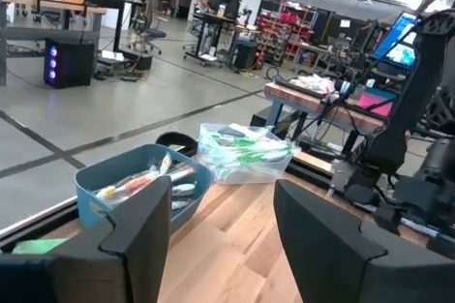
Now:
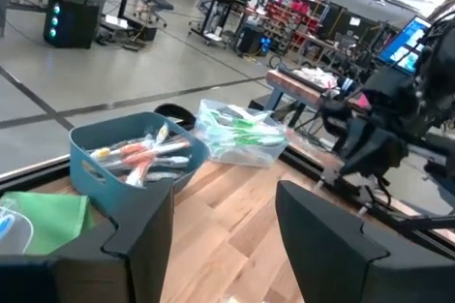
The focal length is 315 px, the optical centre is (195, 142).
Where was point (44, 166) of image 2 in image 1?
[53, 212]
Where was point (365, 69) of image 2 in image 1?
[360, 70]
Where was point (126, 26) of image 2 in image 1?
[122, 59]
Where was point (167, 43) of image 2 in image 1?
[165, 69]
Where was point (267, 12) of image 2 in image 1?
[258, 26]
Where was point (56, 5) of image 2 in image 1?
[53, 48]
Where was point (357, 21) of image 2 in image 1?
[347, 23]
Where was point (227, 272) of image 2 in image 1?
[245, 297]
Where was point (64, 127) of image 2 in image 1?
[72, 165]
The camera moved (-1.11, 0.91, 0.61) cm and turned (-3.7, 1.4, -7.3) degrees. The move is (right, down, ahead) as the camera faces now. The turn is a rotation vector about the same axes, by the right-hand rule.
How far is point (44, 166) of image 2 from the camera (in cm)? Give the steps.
Same point in image 1: (53, 212)
Lens distortion: small
With the camera's turn undone = (53, 212) rotated by (3.7, -1.4, 7.3) degrees = (39, 173)
Shift in y = 173 - 166 = 7 px, too small to triangulate
Estimated depth: about 44.2 cm
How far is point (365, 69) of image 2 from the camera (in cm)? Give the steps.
Same point in image 1: (360, 70)
Lens distortion: small
With the camera's turn undone = (360, 70) rotated by (3.7, -1.4, 7.3) degrees = (362, 71)
Shift in x = 362 - 365 = -3 px, too small to triangulate
Estimated depth: about 157.9 cm
